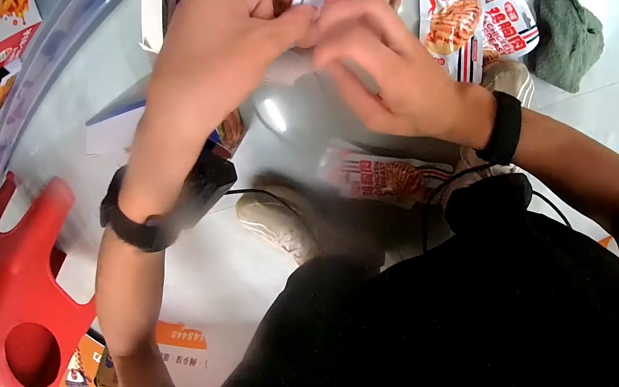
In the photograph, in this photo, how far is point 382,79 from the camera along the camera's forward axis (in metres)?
0.18

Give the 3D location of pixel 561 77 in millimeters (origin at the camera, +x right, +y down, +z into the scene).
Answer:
(319, -143, 266)

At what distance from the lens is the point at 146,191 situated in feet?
0.51

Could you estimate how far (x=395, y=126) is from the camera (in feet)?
0.70

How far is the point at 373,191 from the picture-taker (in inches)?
17.94

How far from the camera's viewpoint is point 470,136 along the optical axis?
21.7 cm

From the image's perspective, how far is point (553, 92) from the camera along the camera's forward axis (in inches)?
12.82

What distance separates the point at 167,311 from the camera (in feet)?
3.08

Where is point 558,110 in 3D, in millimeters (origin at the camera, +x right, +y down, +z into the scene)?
(378, -118, 335)

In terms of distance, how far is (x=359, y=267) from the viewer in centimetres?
46.7

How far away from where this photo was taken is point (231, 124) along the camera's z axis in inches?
15.12
